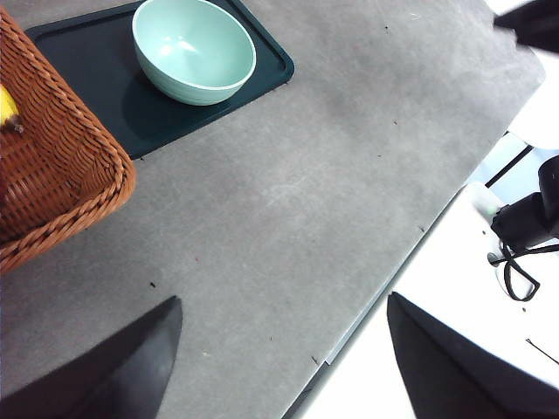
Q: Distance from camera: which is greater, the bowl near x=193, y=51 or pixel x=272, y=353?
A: the bowl near x=193, y=51
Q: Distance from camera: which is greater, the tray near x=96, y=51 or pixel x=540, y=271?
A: pixel x=540, y=271
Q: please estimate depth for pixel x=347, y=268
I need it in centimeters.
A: 41.8 cm
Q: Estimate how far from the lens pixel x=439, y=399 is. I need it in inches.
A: 3.5 in
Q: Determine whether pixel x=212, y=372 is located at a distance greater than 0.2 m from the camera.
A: yes
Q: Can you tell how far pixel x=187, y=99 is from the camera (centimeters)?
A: 39.6 cm
